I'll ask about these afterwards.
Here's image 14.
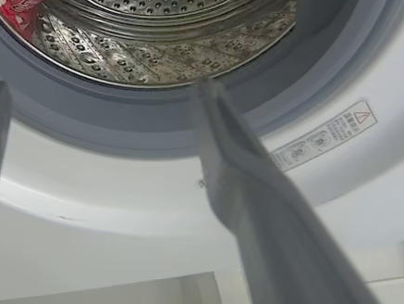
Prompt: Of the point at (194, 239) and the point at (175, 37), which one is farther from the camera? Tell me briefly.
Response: It would be the point at (175, 37).

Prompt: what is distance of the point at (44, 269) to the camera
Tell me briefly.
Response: It's 47.8 cm away.

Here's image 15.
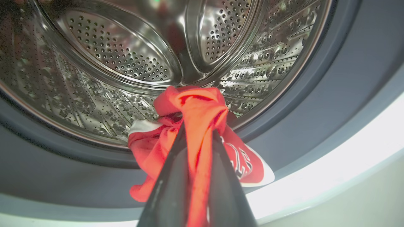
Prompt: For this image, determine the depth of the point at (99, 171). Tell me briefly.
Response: Somewhere near 16.3 cm.

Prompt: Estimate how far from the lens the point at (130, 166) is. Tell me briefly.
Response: It's 19.3 cm away.

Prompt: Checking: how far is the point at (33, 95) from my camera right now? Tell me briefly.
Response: 14.3 cm, roughly.

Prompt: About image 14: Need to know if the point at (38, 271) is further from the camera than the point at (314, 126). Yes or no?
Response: yes

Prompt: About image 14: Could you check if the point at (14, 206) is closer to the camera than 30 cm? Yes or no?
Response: no

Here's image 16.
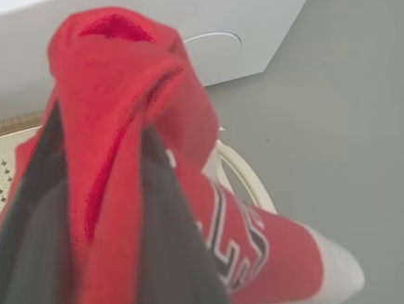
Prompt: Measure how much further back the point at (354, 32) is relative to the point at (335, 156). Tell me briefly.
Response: 9.1 cm, approximately.

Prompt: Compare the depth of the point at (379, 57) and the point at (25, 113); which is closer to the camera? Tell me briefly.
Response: The point at (25, 113), by the look of it.

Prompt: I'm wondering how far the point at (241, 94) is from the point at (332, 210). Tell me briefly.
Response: Just about 16.7 cm.

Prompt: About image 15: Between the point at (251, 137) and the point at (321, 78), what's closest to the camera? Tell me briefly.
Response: The point at (321, 78) is nearer.

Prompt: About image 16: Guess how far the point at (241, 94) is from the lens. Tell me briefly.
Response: About 59.5 cm from the camera.

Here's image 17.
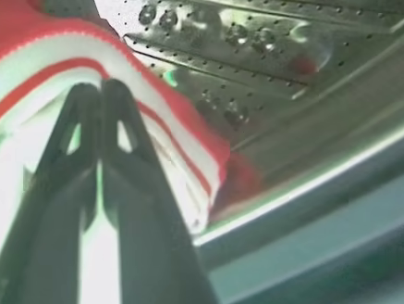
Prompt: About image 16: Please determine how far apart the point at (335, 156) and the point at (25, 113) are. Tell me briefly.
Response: My estimate is 36.4 cm.

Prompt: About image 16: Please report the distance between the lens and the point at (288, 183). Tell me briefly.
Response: The camera is 55.8 cm from the point at (288, 183).

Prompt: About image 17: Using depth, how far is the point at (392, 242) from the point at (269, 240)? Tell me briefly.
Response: That's roughly 3.3 cm.

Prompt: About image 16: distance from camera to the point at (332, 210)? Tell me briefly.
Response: The camera is 55.4 cm from the point at (332, 210).

